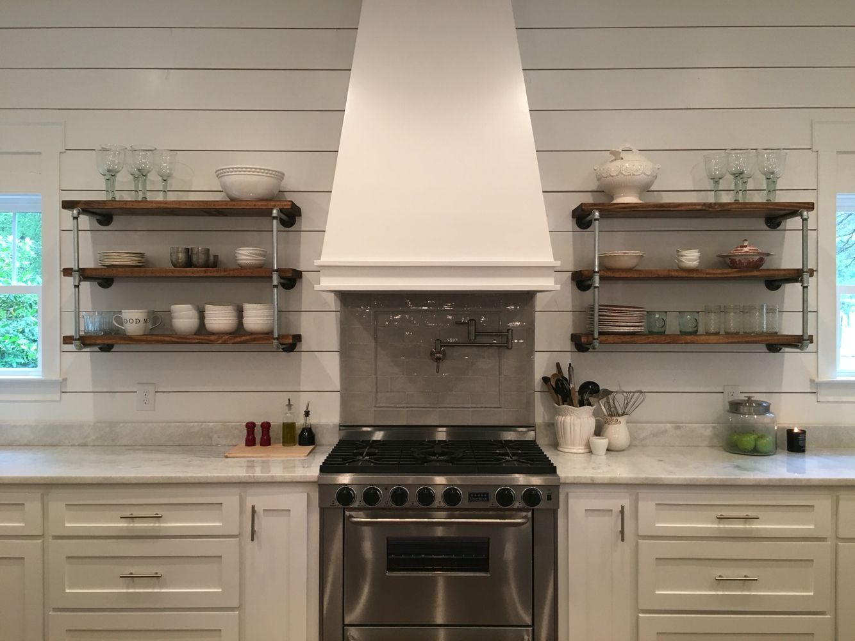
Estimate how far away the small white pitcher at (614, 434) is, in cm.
274.4
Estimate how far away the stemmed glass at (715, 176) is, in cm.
279.3
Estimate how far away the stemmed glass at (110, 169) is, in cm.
274.6
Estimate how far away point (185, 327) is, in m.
2.766
